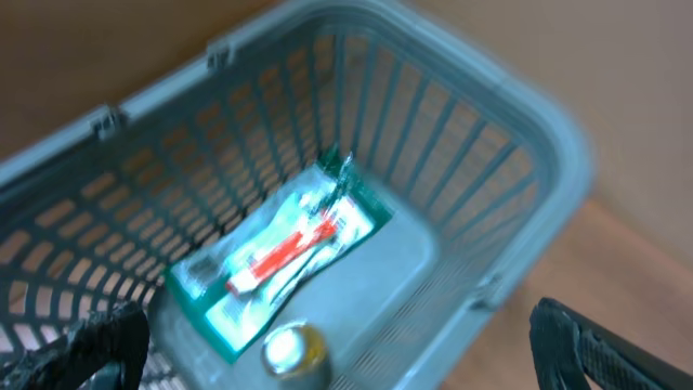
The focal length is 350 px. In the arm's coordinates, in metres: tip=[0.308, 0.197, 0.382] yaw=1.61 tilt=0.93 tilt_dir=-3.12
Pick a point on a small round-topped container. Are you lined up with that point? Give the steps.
Small round-topped container: pixel (289, 352)
Where the gripper would land if lowered straight down: (337, 363)
Offset right in the image ≈ -0.039 m
Offset up in the image ≈ 0.004 m
Image right, in the arm's axes = (cos(yaw), sin(yaw)) = (cos(1.61), sin(1.61)) = (-0.039, 0.999)
Image up, in the arm's axes = (-sin(yaw), cos(yaw)) = (-0.999, -0.039)
Move = offset right × image right + offset up × image up = -0.039 × (-0.039, 0.999) + 0.004 × (-0.999, -0.039) = (-0.002, -0.039) m
New position = tip + move = (0.308, 0.197) + (-0.002, -0.039) = (0.306, 0.158) m
Distance to move = √((-0.002)² + (-0.039)²) = 0.039 m
Lined up (within 0.02 m)? 0.039 ≥ 0.02, so no
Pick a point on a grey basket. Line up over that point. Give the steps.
Grey basket: pixel (563, 141)
Where the gripper would land if lowered straight down: (337, 363)
Offset right in the image ≈ 0.163 m
Offset up in the image ≈ 0.142 m
Image right, in the arm's axes = (cos(yaw), sin(yaw)) = (cos(1.61), sin(1.61)) = (-0.039, 0.999)
Image up, in the arm's axes = (-sin(yaw), cos(yaw)) = (-0.999, -0.039)
Move = offset right × image right + offset up × image up = 0.163 × (-0.039, 0.999) + 0.142 × (-0.999, -0.039) = (-0.148, 0.157) m
New position = tip + move = (0.308, 0.197) + (-0.148, 0.157) = (0.160, 0.354) m
Distance to move = √((-0.148)² + 0.157²) = 0.216 m
Lined up before moving (within 0.02 m)? 0.216 ≥ 0.02, so no
